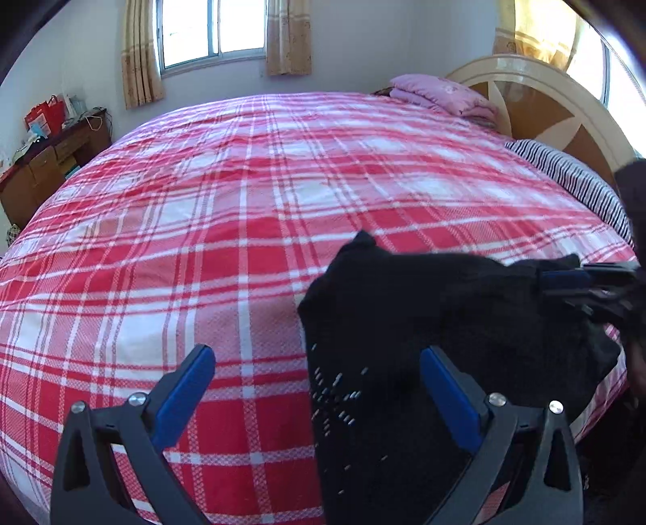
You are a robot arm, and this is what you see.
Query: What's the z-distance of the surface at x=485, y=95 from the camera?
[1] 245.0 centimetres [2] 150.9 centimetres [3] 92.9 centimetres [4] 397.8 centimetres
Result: [3]
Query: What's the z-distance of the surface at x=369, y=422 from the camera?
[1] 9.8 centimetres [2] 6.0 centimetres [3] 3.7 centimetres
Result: [1]
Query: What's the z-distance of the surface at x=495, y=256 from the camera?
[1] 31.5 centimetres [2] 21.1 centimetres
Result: [2]
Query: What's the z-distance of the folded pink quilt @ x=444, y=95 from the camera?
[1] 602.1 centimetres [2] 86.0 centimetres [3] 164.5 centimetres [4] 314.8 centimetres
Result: [2]
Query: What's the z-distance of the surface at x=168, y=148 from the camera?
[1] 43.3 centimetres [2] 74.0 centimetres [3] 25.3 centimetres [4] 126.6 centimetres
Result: [1]
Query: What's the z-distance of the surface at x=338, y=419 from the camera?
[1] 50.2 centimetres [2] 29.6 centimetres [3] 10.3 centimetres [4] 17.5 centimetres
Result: [3]
